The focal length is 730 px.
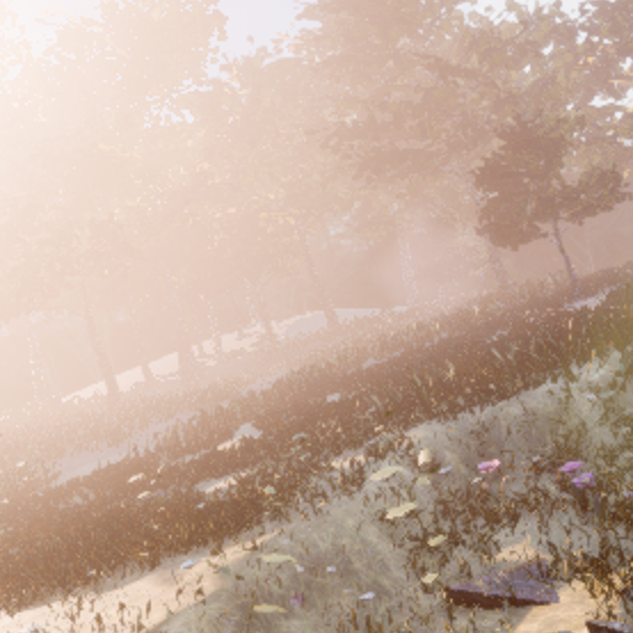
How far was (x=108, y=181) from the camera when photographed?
175 ft

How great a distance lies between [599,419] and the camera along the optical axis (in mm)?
14405

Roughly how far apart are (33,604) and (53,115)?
51.6 m

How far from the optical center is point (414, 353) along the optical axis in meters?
32.0

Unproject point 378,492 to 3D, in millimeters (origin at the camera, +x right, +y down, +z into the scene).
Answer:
(936, 2657, 12318)

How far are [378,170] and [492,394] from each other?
2988 cm

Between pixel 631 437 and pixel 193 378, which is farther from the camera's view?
pixel 193 378

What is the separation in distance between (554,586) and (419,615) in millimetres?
1645

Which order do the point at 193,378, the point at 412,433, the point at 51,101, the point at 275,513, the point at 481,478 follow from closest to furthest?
the point at 275,513
the point at 481,478
the point at 412,433
the point at 51,101
the point at 193,378

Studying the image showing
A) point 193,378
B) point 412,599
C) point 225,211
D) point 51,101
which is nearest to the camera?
point 412,599

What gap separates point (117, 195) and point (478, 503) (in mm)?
48591

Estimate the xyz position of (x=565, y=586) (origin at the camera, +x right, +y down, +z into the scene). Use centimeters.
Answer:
(295, 311, 961)

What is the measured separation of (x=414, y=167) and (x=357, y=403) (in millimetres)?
29269

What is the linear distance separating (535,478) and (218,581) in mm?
5657

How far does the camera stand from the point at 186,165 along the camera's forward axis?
62.3 metres

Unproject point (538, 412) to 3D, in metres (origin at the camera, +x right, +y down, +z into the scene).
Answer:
(4.45, 1.78, 15.62)

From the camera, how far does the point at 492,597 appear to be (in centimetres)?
950

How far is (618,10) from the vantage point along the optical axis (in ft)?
177

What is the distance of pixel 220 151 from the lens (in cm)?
5912

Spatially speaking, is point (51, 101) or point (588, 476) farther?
point (51, 101)

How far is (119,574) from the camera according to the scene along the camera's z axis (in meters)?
12.9

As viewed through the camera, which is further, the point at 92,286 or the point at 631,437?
the point at 92,286

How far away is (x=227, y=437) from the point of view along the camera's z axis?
26.8 metres
